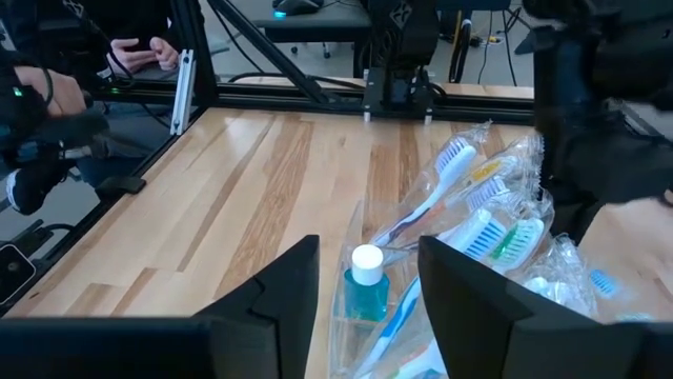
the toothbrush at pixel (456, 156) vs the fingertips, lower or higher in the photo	higher
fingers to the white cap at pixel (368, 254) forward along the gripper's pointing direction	5 inches
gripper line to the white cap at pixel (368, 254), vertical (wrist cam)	3 inches down
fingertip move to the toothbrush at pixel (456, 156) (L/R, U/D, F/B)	2 inches to the right / 0 inches up / 4 inches forward
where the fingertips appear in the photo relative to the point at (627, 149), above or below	below
